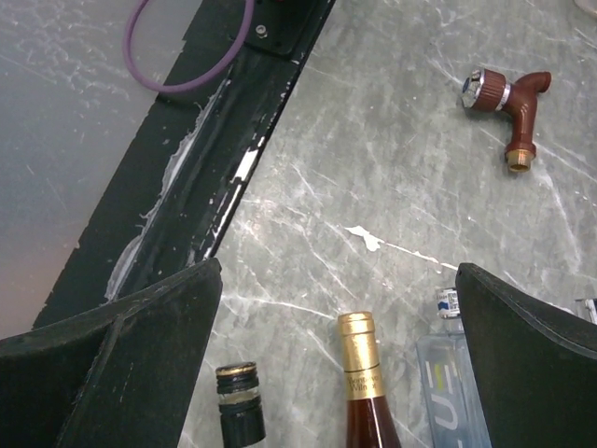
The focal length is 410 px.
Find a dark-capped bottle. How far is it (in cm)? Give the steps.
Position in the image: (238, 396)
Opposite edges: (219, 409), (260, 404)
Size in the image = √((260 − 219)² + (409 − 404)²) = 41 px
True size ≈ 2.7 cm
Distance = focal length × true size / size in the image = 410 × 2.7 / 41 = 27.0 cm
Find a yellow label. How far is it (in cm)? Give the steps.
Position in the image: (365, 382)
Opposite edges: (347, 386), (381, 380)
Size in the image = √((381 − 347)² + (386 − 380)²) = 35 px
True size ≈ 2.5 cm
Distance = focal length × true size / size in the image = 410 × 2.5 / 35 = 29.3 cm
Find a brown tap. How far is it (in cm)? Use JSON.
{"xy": [491, 93], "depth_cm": 37.1}
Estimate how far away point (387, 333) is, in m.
0.350
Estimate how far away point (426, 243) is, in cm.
37.0
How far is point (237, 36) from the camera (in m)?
0.410
